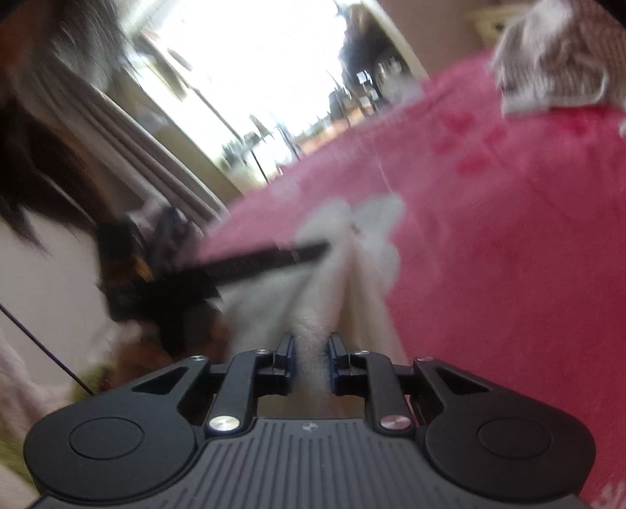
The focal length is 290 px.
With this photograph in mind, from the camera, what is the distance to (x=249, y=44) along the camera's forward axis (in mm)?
2530

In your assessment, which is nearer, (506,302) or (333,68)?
(506,302)

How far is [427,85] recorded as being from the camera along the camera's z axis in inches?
22.68

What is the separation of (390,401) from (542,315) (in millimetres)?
155

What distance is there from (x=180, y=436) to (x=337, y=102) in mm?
2386

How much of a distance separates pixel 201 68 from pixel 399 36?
1851 mm

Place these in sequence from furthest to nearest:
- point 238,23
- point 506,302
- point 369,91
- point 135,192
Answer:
1. point 238,23
2. point 369,91
3. point 135,192
4. point 506,302

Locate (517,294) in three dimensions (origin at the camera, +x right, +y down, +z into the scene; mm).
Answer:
(144, 26, 169)

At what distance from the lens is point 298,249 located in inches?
9.11

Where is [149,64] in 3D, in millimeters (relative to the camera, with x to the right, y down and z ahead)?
(-1309, -1570, 1737)

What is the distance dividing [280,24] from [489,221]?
128.72 inches

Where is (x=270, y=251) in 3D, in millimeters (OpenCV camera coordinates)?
(-31, -2, 216)

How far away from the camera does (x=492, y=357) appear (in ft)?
0.504

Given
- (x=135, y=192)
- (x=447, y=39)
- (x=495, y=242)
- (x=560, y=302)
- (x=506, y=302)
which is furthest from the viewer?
(x=135, y=192)

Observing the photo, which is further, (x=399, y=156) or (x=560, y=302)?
(x=399, y=156)

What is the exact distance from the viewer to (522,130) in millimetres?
276

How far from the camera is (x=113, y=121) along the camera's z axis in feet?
4.502

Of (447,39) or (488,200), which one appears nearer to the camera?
(488,200)

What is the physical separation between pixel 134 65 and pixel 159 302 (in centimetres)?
236.5

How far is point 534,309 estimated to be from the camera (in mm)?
152

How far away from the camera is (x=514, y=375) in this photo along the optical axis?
135 millimetres

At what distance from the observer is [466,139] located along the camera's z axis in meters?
0.347

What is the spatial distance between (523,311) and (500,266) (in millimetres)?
46
